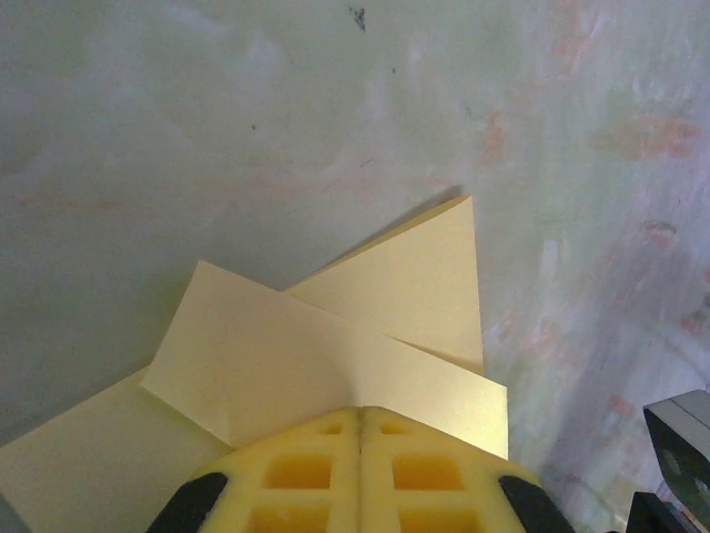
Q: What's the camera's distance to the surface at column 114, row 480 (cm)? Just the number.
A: 6.2
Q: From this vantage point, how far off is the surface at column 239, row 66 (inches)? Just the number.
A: 2.5
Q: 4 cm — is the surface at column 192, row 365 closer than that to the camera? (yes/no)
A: no
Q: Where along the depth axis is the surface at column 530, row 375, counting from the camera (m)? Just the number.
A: 0.157
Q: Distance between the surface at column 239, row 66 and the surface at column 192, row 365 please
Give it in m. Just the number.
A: 0.045
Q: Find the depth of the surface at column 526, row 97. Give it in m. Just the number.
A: 0.119
